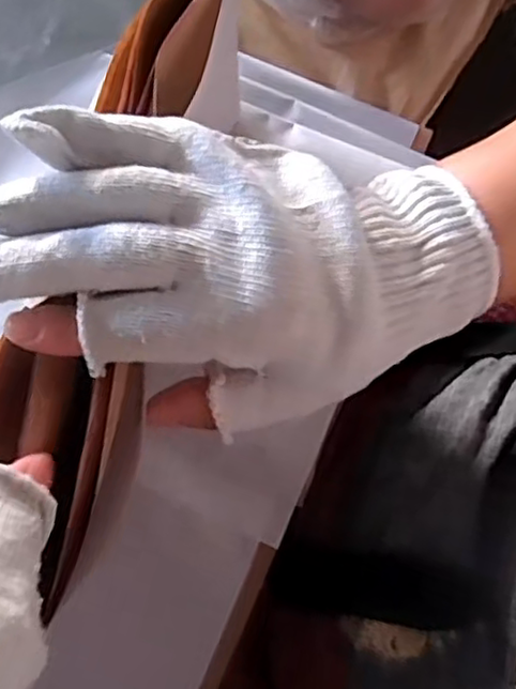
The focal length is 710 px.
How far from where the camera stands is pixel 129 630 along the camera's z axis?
0.36m

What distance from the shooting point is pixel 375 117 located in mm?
417

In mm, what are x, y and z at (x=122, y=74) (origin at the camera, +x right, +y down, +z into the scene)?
(-53, -104, 261)

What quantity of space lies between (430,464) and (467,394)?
44 mm

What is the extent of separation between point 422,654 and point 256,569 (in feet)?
0.26

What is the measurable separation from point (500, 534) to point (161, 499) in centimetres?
15.1

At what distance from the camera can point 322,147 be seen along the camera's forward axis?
409mm

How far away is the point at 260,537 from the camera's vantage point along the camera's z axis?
1.147 feet

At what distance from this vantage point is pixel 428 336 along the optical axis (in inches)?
10.57

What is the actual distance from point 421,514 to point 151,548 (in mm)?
134

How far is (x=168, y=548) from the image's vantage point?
1.183ft

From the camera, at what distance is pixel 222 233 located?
9.04 inches

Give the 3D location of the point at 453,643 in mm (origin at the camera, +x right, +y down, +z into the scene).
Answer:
(76, 120, 309)

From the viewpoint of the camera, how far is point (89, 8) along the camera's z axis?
1.300ft

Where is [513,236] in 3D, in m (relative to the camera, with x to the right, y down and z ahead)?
(0.092, -0.041, 0.278)

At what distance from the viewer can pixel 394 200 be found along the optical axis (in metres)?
0.27
